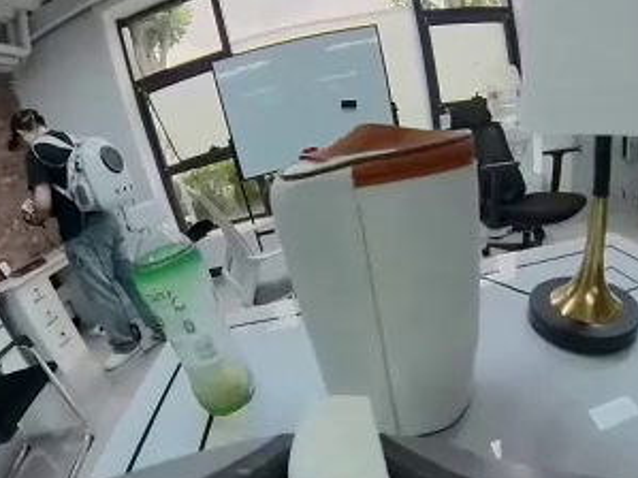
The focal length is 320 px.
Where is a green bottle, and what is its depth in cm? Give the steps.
Position in the image: (195, 327)
Edge pixels: (165, 334), (217, 308)
Span in the image = √((217 - 165)² + (334 - 308)²) = 58 px
True span ≈ 5.3 cm
Depth = focal length · true span / span in the image = 320 · 5.3 / 58 = 29.2 cm
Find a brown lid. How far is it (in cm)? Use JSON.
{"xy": [415, 163], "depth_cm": 16.0}
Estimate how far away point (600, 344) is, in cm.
26.3
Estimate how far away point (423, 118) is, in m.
2.749
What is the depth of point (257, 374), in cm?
37.2
